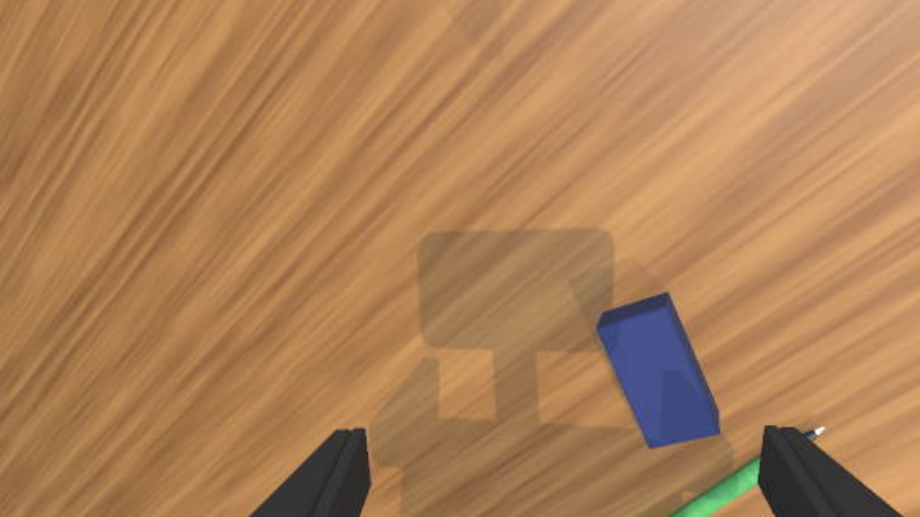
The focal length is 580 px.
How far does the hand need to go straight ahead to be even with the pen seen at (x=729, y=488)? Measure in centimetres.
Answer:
7.8 cm along the approach axis.
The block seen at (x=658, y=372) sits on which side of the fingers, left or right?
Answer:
Right.
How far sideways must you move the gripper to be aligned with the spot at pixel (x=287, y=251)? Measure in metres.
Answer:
About 0.109 m left.
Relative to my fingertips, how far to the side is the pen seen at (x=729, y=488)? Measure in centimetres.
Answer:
Maybe 6.5 cm right.
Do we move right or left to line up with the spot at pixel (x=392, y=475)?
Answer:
Pretty sure it's left.
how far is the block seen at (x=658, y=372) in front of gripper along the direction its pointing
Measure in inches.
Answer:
That'd be 3.1 in.
